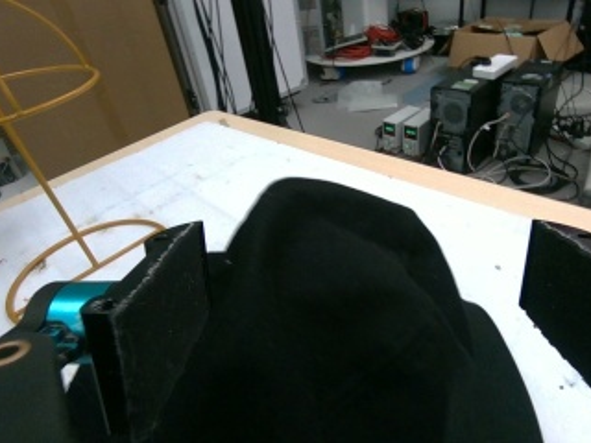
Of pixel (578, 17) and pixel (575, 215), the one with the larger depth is pixel (578, 17).
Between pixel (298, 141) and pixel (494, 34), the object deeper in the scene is pixel (494, 34).
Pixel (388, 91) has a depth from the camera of 2516 mm.
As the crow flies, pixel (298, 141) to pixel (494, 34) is 2228 mm.
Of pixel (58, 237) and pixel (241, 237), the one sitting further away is pixel (58, 237).
